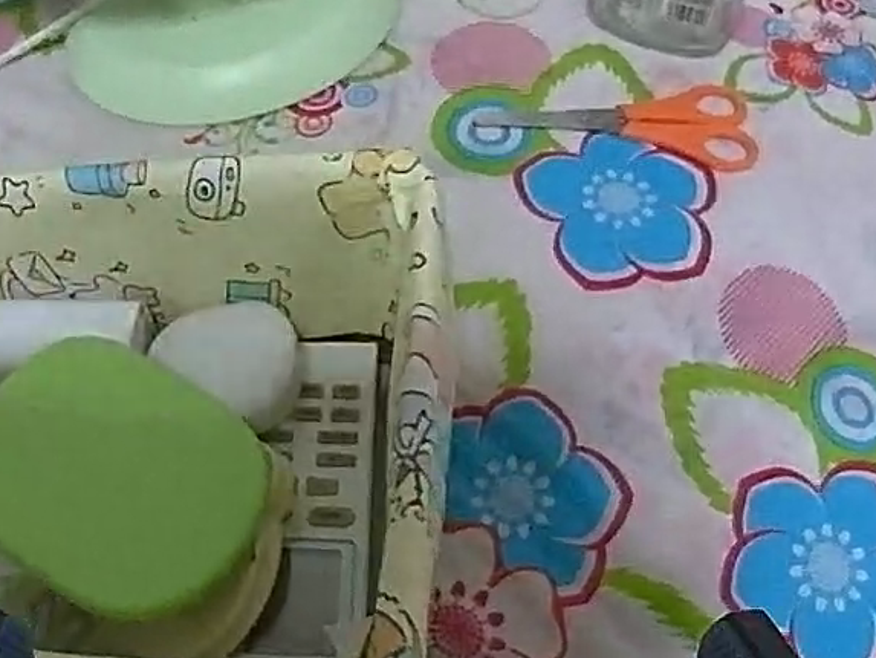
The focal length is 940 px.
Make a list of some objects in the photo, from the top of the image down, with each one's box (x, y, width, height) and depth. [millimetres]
- orange scissors: [511, 84, 249, 90]; 396 mm
- white computer mouse: [148, 301, 152, 132]; 291 mm

